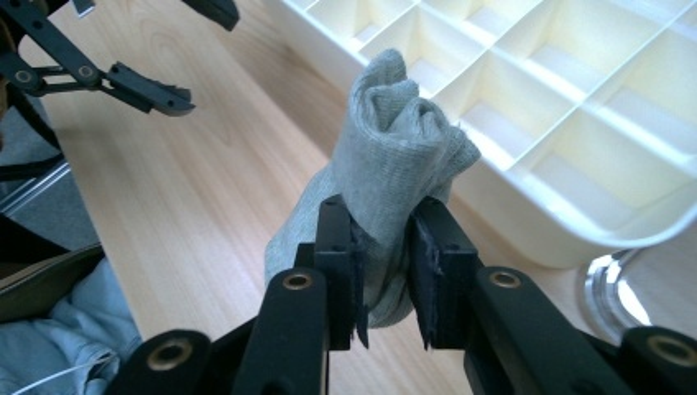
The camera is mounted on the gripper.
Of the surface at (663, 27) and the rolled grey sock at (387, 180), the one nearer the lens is the rolled grey sock at (387, 180).
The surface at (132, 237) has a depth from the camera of 27.0 cm.
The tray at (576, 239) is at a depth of 13.2 cm.
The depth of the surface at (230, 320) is 22.7 cm.
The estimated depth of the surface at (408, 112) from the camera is 8.3 cm.
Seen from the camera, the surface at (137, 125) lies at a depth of 31.3 cm.
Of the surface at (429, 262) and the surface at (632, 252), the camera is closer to the surface at (429, 262).
